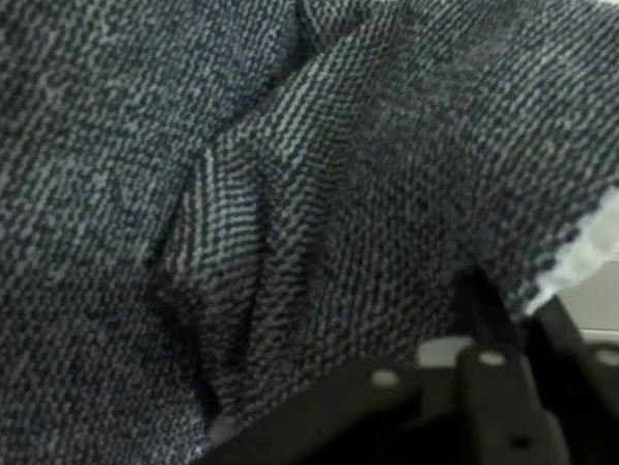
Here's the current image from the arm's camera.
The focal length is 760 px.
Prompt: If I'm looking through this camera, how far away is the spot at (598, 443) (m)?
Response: 0.118

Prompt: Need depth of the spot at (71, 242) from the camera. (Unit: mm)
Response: 170

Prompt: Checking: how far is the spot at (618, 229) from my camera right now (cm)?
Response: 14.0

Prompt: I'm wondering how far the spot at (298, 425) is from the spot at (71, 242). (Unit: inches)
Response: 3.3

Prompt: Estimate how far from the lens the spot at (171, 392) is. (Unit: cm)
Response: 19.9

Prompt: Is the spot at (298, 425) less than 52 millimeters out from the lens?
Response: No

